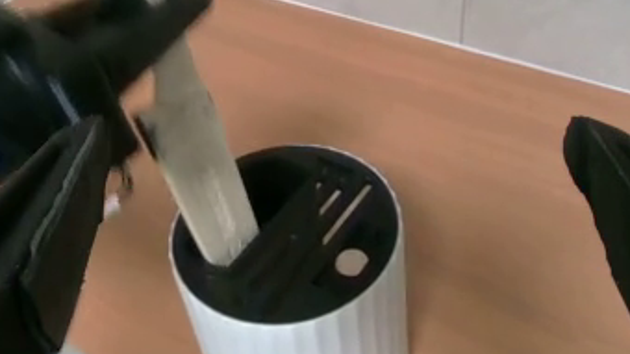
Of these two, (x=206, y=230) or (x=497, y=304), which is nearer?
(x=206, y=230)

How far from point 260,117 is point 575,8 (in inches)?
15.61

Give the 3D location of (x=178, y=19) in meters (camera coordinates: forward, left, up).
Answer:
(0.286, 0.067, 0.077)

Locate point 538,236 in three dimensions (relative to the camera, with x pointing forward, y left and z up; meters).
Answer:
(0.605, -0.220, -0.058)

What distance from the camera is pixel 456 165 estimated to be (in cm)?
68.8

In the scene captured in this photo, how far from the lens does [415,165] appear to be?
69.5cm

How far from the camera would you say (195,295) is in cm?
36.0

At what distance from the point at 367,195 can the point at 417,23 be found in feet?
1.54

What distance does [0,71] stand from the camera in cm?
24.1

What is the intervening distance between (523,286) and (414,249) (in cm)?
10.6

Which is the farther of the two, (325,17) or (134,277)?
(325,17)

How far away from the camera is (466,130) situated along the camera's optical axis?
73.1 centimetres

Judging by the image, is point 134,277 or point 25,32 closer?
point 25,32

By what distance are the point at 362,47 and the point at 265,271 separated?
22.12 inches

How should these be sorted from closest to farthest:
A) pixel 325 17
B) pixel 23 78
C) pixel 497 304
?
pixel 23 78, pixel 497 304, pixel 325 17

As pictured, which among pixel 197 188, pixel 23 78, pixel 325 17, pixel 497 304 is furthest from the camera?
pixel 325 17

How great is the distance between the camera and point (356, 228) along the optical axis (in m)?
0.39

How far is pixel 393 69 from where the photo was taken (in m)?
0.82

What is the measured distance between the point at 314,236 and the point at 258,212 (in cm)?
5.5

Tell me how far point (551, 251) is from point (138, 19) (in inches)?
18.34

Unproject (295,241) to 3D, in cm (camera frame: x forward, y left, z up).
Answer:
(38.3, 1.3, -4.0)

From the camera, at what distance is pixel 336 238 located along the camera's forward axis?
1.260ft

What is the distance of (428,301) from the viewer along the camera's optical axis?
1.845ft
